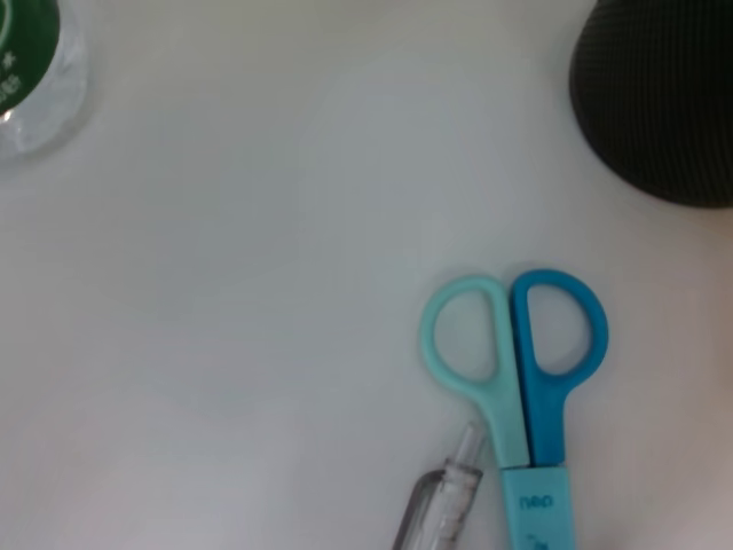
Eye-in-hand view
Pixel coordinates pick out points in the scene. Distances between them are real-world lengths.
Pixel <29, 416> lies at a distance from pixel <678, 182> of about 0.192 m.
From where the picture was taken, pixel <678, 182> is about 0.193 m away.
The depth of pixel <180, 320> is 0.201 m.
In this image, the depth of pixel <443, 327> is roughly 0.199 m.
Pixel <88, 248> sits 0.207 m from the camera.
